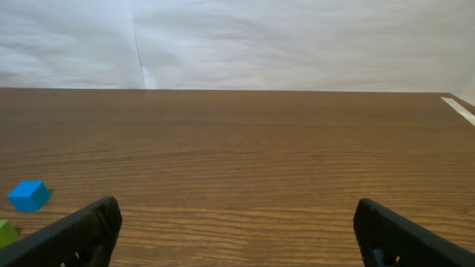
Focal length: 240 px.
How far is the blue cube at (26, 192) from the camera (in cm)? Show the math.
Physical size ≈ 4.0 cm
Opposite edges: (18, 184), (41, 207)
Size in the image = √((41 − 18)² + (207 − 184)²) = 33 px
Depth = focal length × physical size / size in the image = 240 × 4.0 / 33 = 29.1 cm
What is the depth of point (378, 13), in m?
0.53
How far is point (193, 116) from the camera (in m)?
0.52
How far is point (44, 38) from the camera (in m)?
0.57
